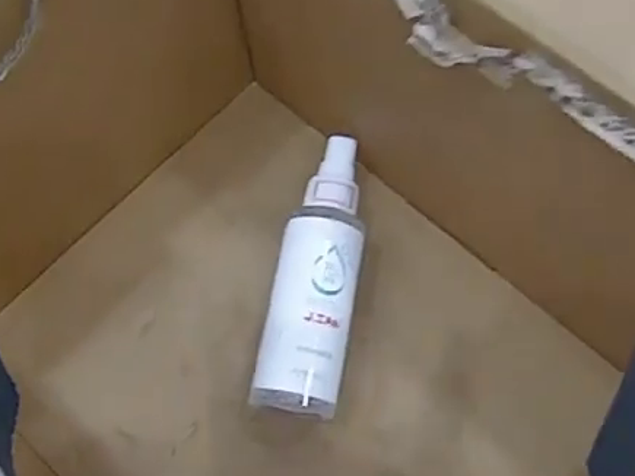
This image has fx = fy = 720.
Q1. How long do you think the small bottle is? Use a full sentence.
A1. The actual length of the small bottle is close to 12.9 cm.

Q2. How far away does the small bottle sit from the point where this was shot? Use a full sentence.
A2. The camera is separated from the small bottle by 31.4 cm.

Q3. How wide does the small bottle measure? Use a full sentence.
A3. The real-world width of the small bottle is close to 3.6 cm.

